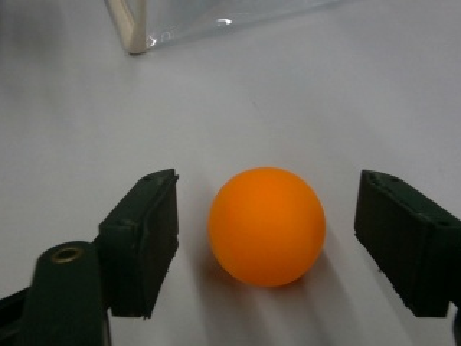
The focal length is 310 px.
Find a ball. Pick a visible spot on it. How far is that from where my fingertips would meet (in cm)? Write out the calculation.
Where the fingertips would meet: pixel (266, 196), depth ≈ 11.2 cm
Ball: pixel (267, 225), depth ≈ 9.2 cm
Forward = object depth − fingertip depth = 9.2 − 11.2 = -2.0 cm
Right of the fingertips ≈ -0.1 cm
Down from the fingertips ≈ 0.7 cm
Total distance = √(forward² + right² + down²) = √((-2.0)² + (-0.1)² + 0.7²) = 2.1 cm
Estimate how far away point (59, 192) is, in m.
0.133
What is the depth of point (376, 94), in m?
0.160
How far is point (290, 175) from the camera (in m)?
0.102
